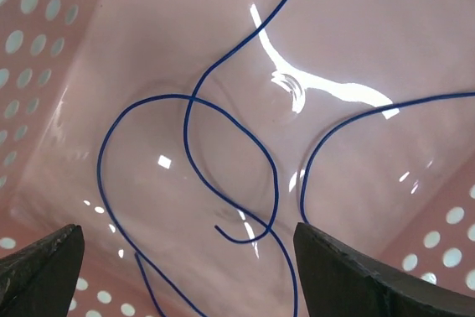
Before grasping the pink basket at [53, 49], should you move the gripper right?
No

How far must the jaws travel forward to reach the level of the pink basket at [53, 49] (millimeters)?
~62 millimeters

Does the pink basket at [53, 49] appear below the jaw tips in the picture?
No

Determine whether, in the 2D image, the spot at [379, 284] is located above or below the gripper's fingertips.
Below

